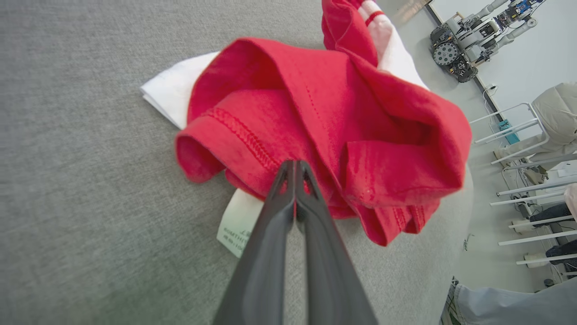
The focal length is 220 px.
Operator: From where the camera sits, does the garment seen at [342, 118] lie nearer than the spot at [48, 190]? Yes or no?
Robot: No.
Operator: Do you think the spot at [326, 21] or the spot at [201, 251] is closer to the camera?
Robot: spot at [201, 251]
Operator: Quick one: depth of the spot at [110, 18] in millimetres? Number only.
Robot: 128
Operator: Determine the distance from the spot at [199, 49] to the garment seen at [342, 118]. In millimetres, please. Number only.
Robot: 112
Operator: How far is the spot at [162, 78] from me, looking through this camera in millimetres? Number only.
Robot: 127
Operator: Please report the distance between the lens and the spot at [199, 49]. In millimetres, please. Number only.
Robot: 156
